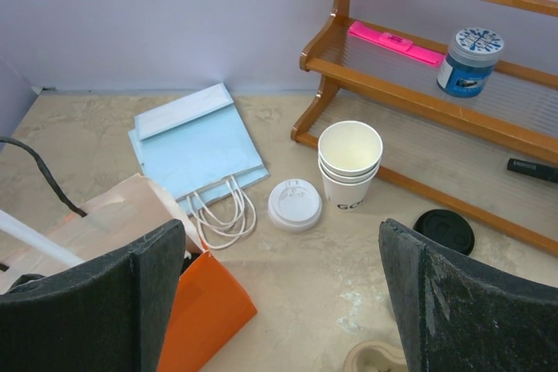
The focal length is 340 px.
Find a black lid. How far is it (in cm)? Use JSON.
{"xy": [442, 225], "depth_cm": 51.3}
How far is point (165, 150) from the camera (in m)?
0.656
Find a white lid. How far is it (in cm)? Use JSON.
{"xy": [294, 201], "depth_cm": 55.4}
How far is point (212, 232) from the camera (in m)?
0.572
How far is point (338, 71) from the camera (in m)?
0.514
